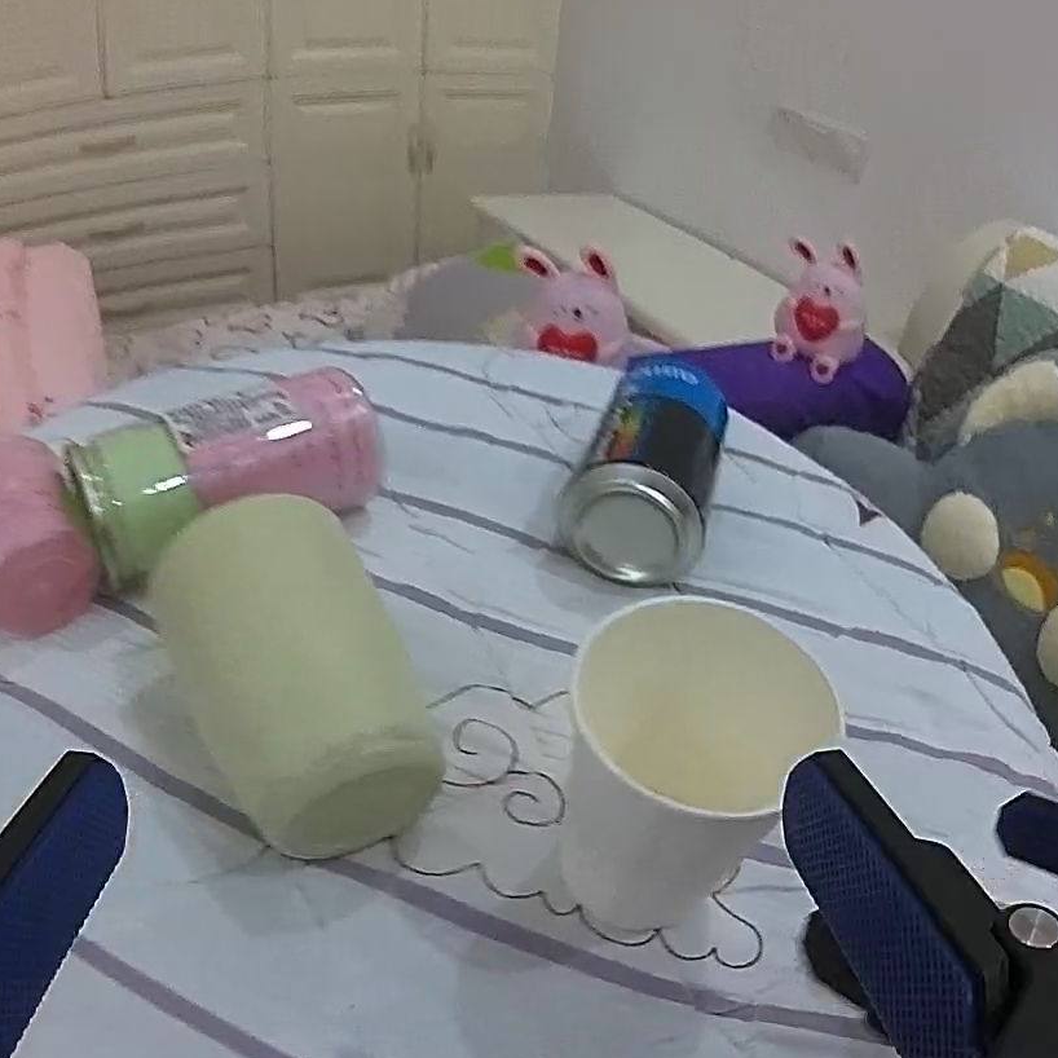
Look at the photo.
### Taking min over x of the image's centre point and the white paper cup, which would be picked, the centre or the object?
The centre

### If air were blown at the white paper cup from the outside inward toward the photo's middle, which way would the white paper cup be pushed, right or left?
Left

